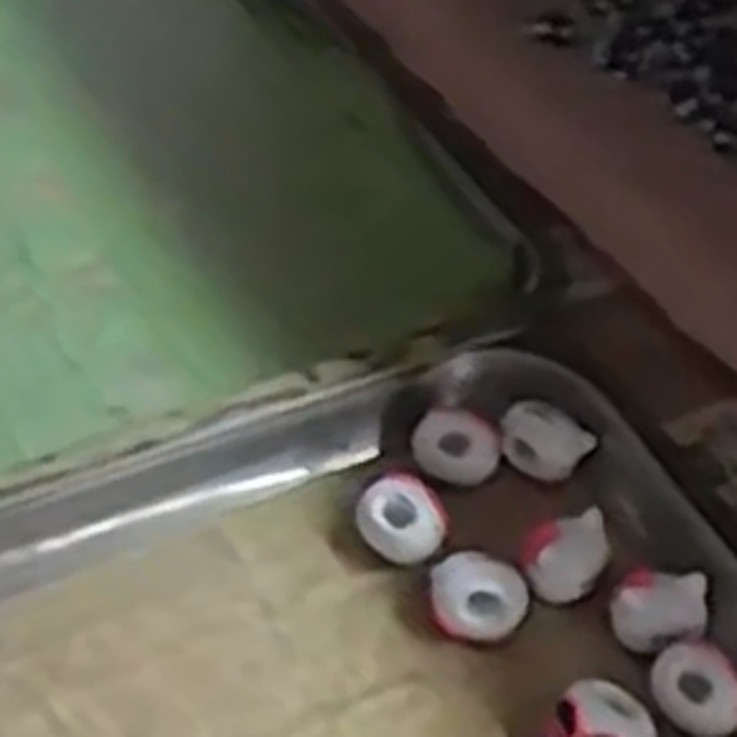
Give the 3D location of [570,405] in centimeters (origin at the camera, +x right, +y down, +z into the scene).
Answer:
(6.1, 1.1, 50.0)

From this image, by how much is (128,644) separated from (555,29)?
0.31 m

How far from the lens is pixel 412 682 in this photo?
0.45 metres

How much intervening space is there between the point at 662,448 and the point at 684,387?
0.098 ft

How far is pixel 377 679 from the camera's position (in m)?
0.45

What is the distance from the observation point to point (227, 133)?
1.988 ft

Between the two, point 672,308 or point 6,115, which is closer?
point 672,308

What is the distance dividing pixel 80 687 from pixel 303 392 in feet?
0.35

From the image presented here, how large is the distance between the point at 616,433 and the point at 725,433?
1.61 inches

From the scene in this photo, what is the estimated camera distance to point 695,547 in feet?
1.56

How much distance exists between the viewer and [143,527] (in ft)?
1.56

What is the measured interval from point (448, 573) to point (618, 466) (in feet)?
0.23

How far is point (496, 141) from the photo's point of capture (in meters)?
0.60

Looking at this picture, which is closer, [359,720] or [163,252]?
[359,720]

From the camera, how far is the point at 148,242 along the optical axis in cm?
57.0

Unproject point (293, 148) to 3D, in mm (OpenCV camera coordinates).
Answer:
(-27, -80, 596)

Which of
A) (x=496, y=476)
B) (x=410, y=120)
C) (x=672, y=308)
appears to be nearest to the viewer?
(x=496, y=476)

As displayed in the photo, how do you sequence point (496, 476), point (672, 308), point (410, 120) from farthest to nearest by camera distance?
point (410, 120)
point (672, 308)
point (496, 476)

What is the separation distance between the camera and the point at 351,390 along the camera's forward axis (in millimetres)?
501

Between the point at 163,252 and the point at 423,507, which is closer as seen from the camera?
the point at 423,507

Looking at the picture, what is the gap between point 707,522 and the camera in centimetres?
48.5

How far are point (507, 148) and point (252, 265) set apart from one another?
0.354 ft

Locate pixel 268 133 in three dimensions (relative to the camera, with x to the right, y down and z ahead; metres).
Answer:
(-0.037, -0.087, 0.603)
